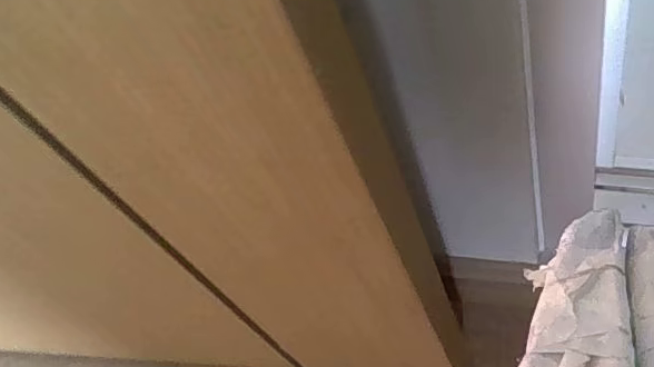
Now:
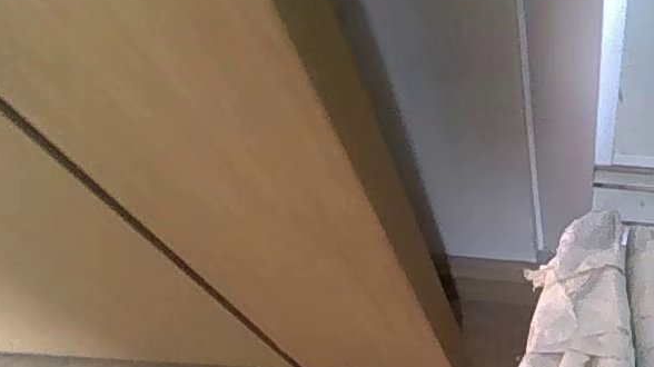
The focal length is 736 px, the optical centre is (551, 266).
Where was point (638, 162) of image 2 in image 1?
[640, 165]
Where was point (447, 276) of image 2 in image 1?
[449, 277]
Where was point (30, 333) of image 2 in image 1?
[32, 332]
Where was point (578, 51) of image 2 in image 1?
[581, 53]
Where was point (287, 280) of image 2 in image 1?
[290, 280]
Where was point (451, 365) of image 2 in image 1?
[452, 365]
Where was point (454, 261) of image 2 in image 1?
[455, 263]
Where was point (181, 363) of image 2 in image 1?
[183, 362]
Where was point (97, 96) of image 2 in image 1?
[104, 94]
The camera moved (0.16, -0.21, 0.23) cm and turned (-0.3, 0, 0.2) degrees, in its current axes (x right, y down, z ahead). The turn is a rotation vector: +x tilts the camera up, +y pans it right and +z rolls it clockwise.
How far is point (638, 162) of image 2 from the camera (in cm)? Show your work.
Same point in image 1: (640, 165)
Lens distortion: small
With the camera's turn undone = (640, 165) rotated by (0.3, 0, -0.2) degrees = (640, 161)
Parallax in x = 640 − 638 = 2 px, too small to triangulate
Depth by eye ≈ 78.8 cm
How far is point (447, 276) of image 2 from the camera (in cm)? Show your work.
Same point in image 1: (449, 277)
Lens distortion: small
With the camera's turn undone = (449, 277) rotated by (0.3, 0, -0.2) degrees = (449, 274)
Parallax in x = 449 − 447 = 2 px, too small to triangulate
Depth by eye ≈ 75.4 cm
